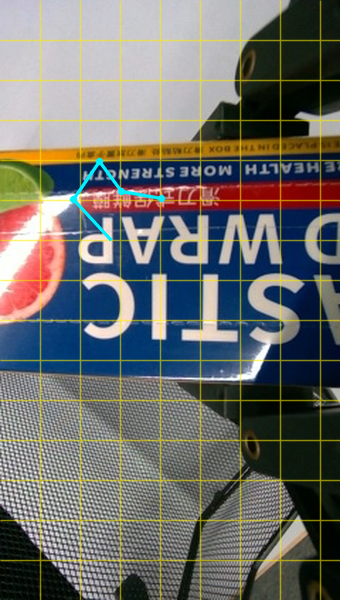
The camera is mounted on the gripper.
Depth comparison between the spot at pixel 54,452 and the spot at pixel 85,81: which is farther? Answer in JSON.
{"result": "spot at pixel 54,452"}

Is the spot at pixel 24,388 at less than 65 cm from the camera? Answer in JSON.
{"result": true}

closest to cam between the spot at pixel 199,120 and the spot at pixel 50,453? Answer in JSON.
{"result": "spot at pixel 199,120"}

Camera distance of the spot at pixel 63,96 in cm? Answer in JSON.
{"result_cm": 27.8}

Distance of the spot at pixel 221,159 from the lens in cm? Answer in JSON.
{"result_cm": 5.6}

